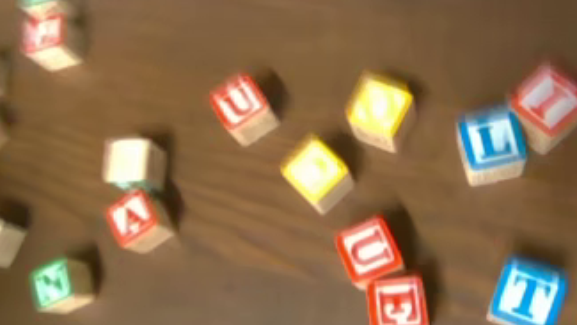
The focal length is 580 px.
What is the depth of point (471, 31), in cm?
36.9
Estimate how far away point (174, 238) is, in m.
0.404
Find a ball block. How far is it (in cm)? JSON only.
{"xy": [492, 141], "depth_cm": 31.9}
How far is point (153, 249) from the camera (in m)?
0.408
